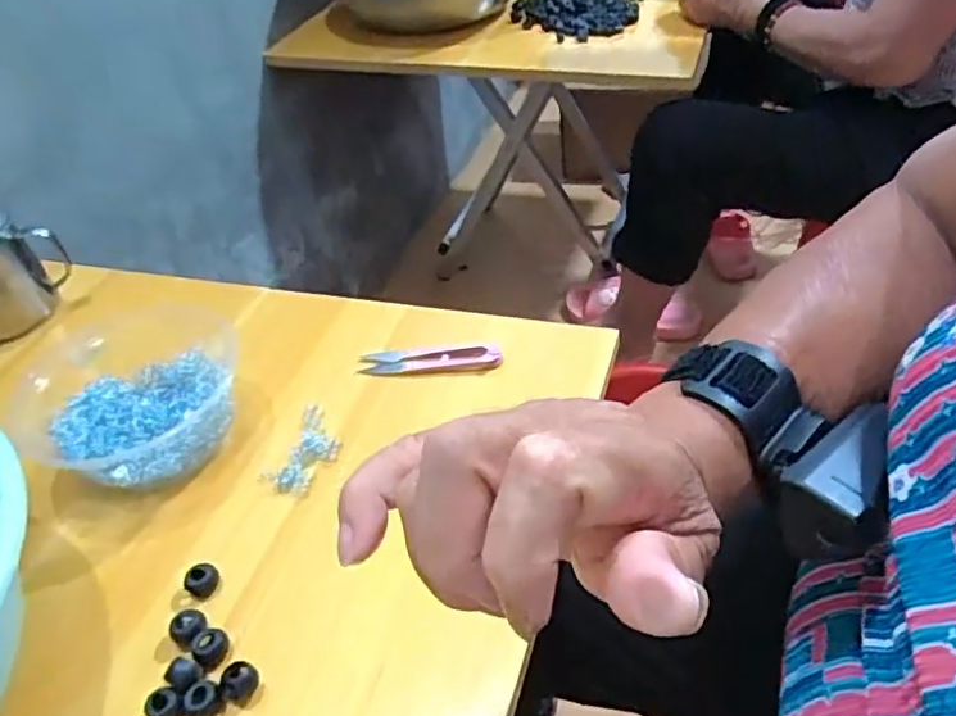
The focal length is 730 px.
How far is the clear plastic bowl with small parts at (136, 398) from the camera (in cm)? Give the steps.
Edges: (15, 398), (234, 398)
True size ≈ 14.8 cm
Apparent size = 234 - 15 = 219 px
Distance from the camera = focal length · true size / apparent size = 730 · 14.8 / 219 = 49.3 cm
